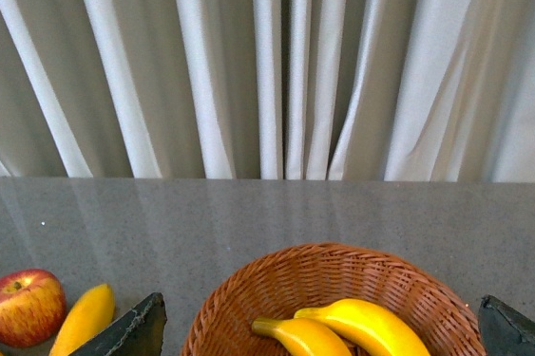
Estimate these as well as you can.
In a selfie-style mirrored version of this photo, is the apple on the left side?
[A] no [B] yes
A
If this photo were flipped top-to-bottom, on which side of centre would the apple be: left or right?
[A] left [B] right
A
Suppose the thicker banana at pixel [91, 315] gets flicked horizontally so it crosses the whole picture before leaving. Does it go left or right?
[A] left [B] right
B
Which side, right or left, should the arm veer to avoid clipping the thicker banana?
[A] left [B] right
B
